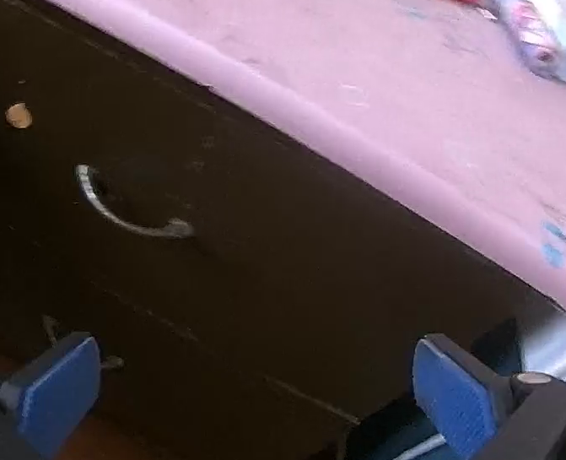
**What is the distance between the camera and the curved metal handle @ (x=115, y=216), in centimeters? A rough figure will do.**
35

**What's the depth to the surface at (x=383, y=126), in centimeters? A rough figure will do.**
29

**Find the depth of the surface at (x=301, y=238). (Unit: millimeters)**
340

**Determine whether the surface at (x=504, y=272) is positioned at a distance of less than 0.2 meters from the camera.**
Nope.

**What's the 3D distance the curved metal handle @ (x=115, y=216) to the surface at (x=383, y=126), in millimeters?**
162

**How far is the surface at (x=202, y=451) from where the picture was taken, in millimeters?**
584

